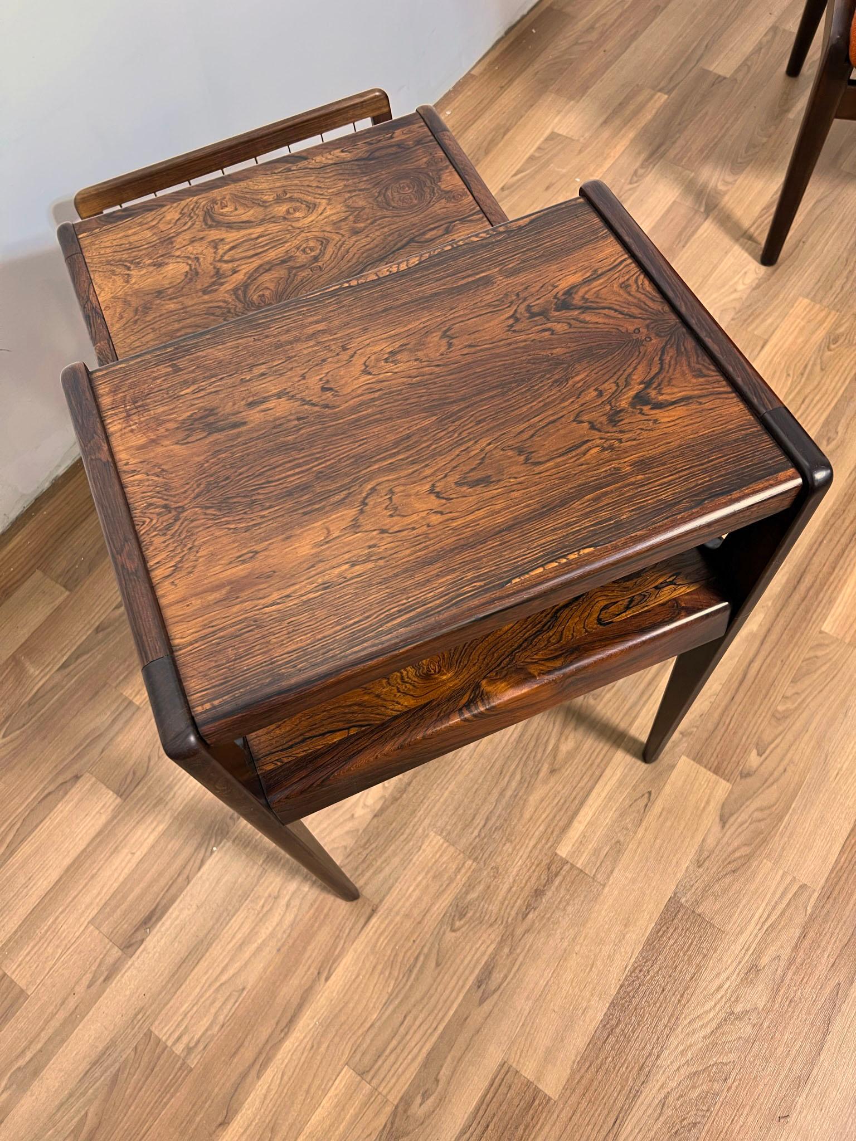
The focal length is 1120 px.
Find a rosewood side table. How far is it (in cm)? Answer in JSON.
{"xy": [434, 508], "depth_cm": 87.8}
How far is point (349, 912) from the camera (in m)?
1.348
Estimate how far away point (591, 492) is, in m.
0.868
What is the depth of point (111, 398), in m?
0.963
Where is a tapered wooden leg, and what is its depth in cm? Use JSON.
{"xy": [742, 575], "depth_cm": 100.2}
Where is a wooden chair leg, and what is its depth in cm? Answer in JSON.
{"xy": [805, 153], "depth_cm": 153.4}
